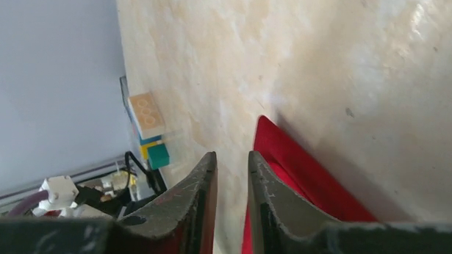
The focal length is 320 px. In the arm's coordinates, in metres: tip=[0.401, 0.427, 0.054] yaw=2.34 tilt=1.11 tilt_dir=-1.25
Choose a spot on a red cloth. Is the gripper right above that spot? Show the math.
Red cloth: pixel (296, 167)
Going straight down, the gripper lands at: (279, 141)
Error right in the picture ≈ 0.016 m
Error up in the picture ≈ -0.005 m
Picture right, in the arm's axes = (cos(yaw), sin(yaw)) = (cos(2.34), sin(2.34)) = (-0.696, 0.718)
Picture up, in the arm's axes = (-sin(yaw), cos(yaw)) = (-0.718, -0.696)
Move = error right * picture right + error up * picture up = 0.016 * (-0.696, 0.718) + (-0.005) * (-0.718, -0.696) = (-0.008, 0.015) m
Target = tip + move = (0.401, 0.427) + (-0.008, 0.015) = (0.393, 0.442) m
Distance to move = sqrt((-0.008)^2 + 0.015^2) = 0.017 m
Lined up (within 0.02 m)? 0.017 < 0.02, so yes
